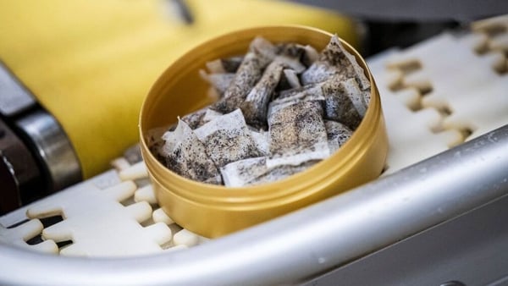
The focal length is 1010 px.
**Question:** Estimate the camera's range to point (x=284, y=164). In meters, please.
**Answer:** 0.285 m

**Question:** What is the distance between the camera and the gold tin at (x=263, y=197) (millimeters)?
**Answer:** 278 mm

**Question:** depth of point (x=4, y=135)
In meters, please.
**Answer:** 0.334 m

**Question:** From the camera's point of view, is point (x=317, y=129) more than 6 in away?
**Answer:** yep

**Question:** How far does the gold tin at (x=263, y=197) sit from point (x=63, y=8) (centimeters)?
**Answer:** 15.0 cm

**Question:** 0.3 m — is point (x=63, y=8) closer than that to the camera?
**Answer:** nope

